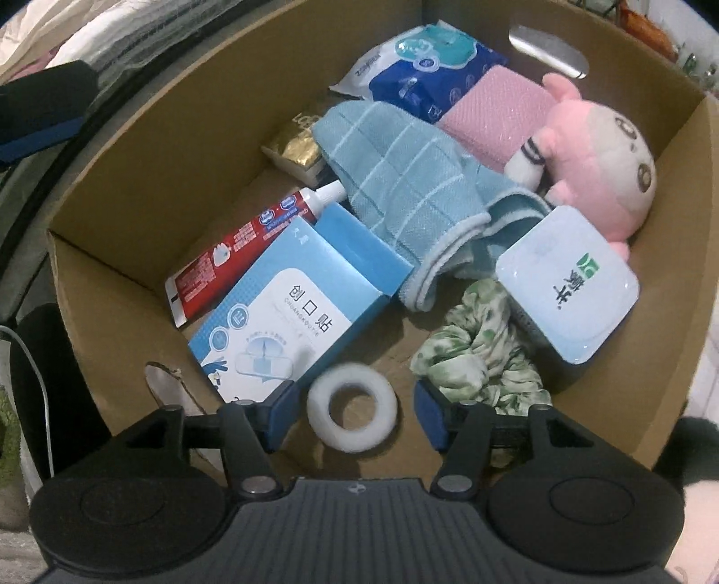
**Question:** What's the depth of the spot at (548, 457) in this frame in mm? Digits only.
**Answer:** 60

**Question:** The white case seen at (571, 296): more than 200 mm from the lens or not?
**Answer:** no

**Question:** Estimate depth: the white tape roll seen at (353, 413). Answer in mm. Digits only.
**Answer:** 185

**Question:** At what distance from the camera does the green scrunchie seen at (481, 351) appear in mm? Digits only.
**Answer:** 157

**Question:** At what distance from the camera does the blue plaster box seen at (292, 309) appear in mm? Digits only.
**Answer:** 177

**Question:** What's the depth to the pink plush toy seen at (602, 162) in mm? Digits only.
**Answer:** 140

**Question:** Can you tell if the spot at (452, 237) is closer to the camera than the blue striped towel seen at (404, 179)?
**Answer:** yes

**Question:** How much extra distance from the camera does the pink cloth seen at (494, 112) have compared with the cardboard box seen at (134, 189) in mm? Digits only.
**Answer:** 31

